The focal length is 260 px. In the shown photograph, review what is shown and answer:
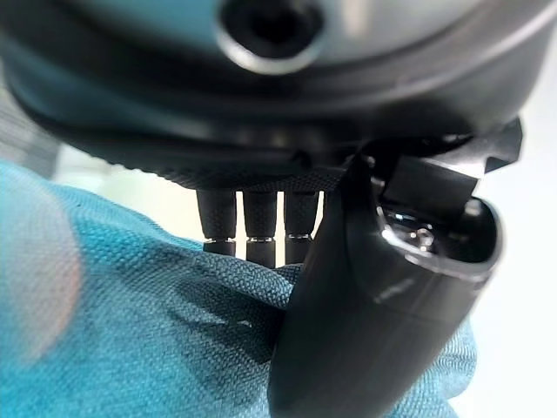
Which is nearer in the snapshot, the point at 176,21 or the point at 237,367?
the point at 176,21

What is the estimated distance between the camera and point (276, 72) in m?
0.055

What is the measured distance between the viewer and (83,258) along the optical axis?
91 millimetres

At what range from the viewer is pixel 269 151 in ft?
0.226

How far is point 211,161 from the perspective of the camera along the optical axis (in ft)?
0.241

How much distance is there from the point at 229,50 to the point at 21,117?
687 mm

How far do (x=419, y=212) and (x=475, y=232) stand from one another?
0.060 feet

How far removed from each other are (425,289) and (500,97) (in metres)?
0.048

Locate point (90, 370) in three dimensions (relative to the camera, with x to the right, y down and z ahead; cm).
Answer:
(-6.6, 5.0, 8.7)

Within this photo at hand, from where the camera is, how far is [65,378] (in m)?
0.086

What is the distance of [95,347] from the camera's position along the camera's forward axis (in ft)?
0.288

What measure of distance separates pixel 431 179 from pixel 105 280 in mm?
106

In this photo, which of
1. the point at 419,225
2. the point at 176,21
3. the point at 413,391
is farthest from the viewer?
the point at 413,391

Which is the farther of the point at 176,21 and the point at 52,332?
the point at 52,332

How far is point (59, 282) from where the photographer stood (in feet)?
0.289

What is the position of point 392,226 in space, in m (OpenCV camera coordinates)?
(0.027, 0.002, 0.069)

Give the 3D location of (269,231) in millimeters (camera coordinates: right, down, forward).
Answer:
(-12, 6, 139)

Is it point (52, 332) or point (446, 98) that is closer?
point (446, 98)

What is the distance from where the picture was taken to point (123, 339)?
0.090 m

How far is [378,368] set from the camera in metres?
0.082

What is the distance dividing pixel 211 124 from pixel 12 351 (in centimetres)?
8.6

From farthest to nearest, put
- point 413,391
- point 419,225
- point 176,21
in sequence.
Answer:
point 413,391 → point 419,225 → point 176,21
